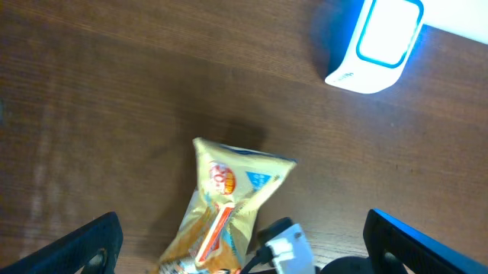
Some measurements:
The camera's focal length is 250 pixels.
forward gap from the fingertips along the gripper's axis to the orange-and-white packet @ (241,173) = 0.16 m
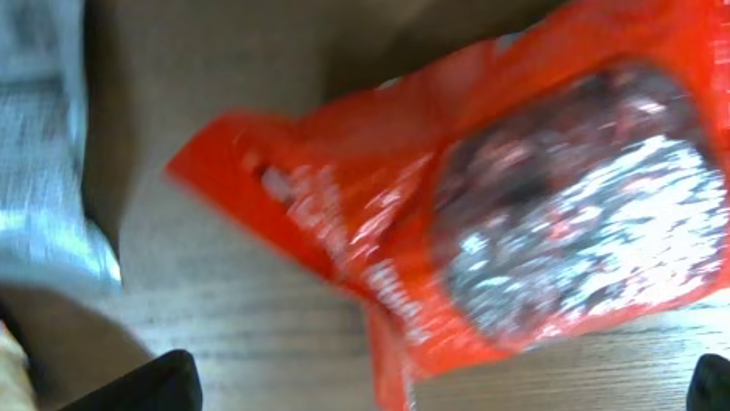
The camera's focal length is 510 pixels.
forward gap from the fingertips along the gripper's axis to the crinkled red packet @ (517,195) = 0.04 m
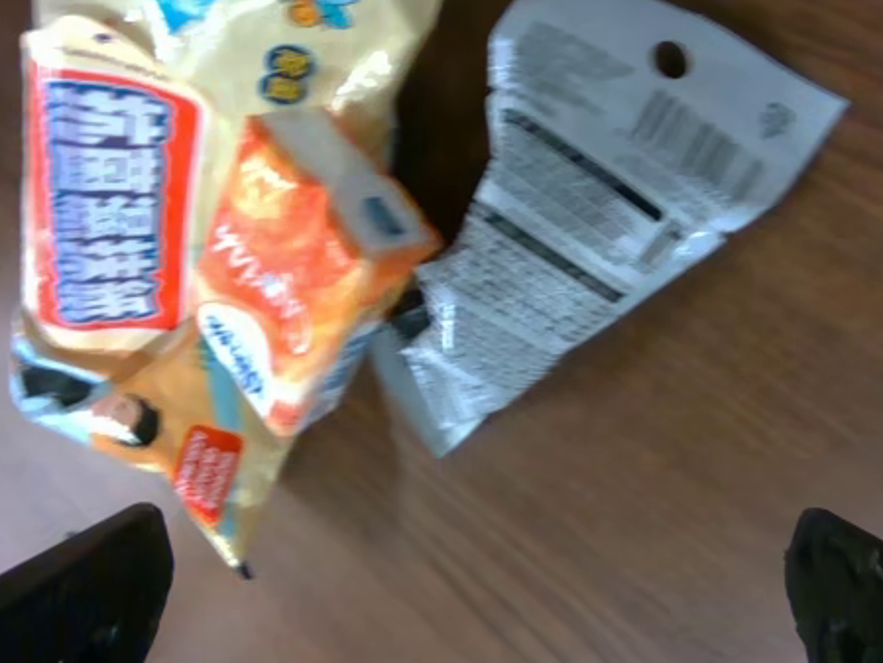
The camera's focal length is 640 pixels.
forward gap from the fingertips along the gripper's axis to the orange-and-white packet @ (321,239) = 0.06 m
